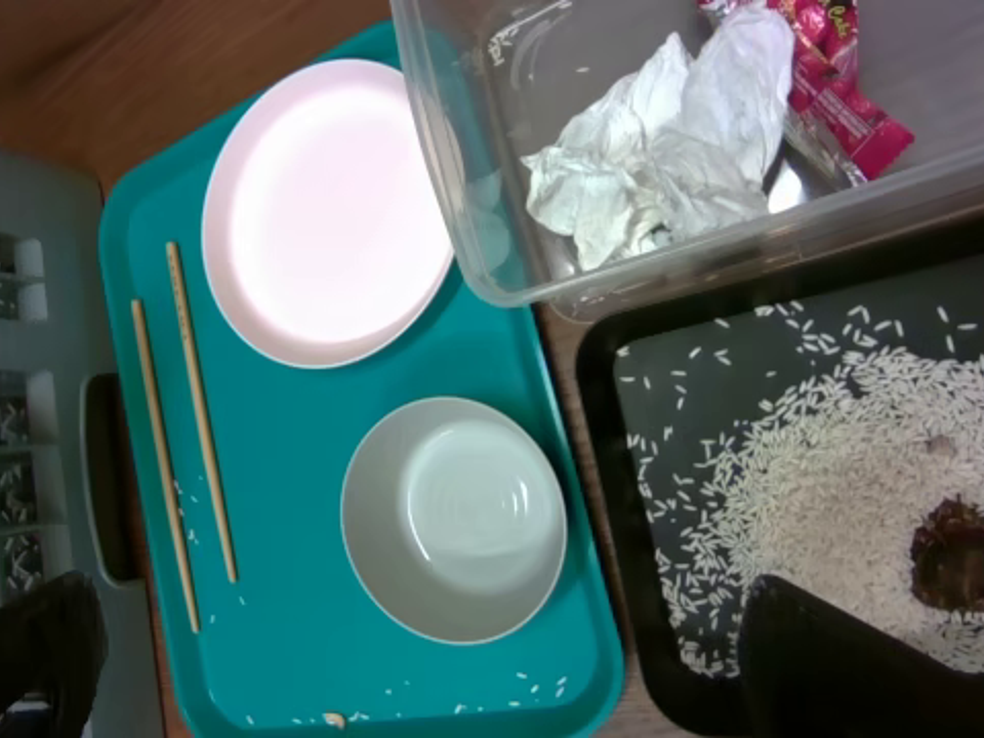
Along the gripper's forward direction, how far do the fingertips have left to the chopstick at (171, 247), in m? 0.395 m
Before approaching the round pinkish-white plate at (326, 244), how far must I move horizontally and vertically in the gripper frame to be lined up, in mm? left: 59 mm, down: 32 mm
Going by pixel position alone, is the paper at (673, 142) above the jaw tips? yes
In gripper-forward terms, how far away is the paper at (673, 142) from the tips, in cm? 22.8 cm
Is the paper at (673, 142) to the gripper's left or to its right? right
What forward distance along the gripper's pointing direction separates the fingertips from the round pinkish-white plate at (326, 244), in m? 0.335 m
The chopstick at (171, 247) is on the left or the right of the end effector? left
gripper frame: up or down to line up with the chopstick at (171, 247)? down
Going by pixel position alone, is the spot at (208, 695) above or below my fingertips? below
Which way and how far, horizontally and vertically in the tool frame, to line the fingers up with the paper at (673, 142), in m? right: 0.108 m, up: 0.040 m
